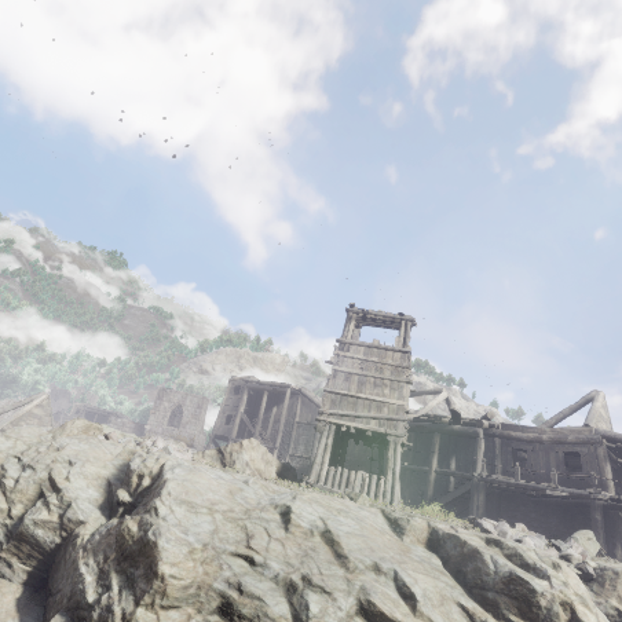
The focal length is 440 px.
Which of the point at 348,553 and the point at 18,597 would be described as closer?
the point at 348,553

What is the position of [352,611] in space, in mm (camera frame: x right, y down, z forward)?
(875, 6414, 9431)

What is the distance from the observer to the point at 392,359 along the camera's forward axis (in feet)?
65.9

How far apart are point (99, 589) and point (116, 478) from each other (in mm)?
3834

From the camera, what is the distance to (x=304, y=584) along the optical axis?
30.8 ft

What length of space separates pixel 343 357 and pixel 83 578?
42.7 ft

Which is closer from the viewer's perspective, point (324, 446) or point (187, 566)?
point (187, 566)

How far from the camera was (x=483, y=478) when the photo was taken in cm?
2127

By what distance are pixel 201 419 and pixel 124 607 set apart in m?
45.7

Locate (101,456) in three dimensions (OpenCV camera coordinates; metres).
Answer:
(-6.59, 4.63, 13.75)

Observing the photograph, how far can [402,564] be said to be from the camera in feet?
34.8

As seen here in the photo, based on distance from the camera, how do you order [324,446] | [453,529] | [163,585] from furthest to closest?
[324,446] → [453,529] → [163,585]

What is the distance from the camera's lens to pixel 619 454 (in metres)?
23.4

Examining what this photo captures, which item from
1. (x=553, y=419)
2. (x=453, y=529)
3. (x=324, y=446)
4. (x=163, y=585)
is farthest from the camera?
(x=553, y=419)

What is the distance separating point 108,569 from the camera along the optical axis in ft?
31.4

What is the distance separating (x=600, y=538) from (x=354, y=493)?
36.4 ft

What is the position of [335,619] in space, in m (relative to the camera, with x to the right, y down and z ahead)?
(0.48, 6.34, 9.07)

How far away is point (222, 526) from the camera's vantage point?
10.4 m

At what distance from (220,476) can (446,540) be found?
6317 mm

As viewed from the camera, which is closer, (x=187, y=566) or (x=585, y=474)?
(x=187, y=566)

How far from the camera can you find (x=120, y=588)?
908 centimetres

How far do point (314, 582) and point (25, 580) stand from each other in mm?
8017

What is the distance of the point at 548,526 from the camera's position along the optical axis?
2085 centimetres
